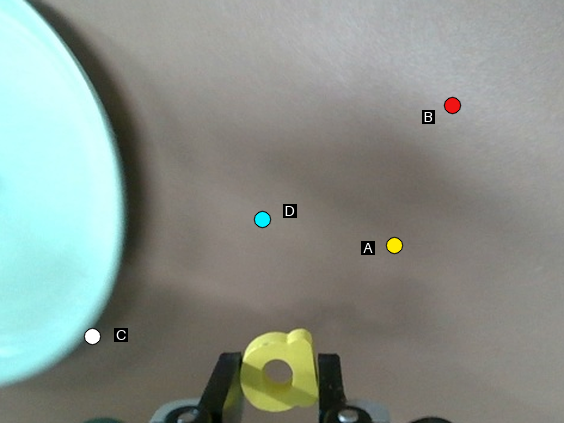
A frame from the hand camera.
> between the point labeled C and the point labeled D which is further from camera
the point labeled C
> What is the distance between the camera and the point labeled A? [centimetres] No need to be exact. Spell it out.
twenty centimetres
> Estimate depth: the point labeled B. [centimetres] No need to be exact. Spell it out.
eighteen centimetres
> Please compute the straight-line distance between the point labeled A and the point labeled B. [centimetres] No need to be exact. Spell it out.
six centimetres
